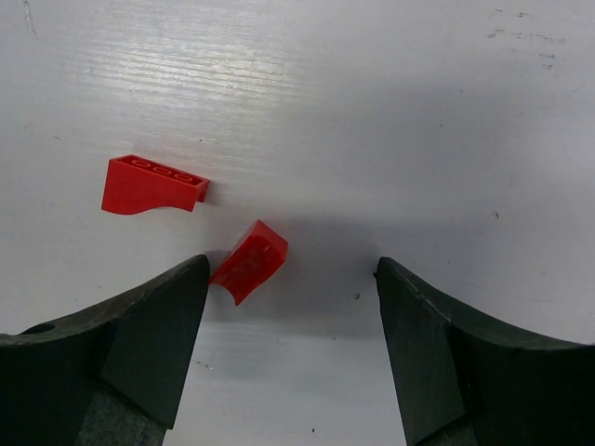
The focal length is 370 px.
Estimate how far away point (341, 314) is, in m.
0.155
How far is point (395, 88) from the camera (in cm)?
12.9
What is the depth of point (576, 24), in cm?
12.2
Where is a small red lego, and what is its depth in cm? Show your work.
Position in the image: (141, 185)
Edges: (106, 181), (204, 197)
Size in the image = √((204 − 106)² + (197 − 181)²) = 99 px
Real size ≈ 3.4 cm
Depth = focal length × real size ÷ size in the image = 370 × 3.4 ÷ 99 = 12.7 cm
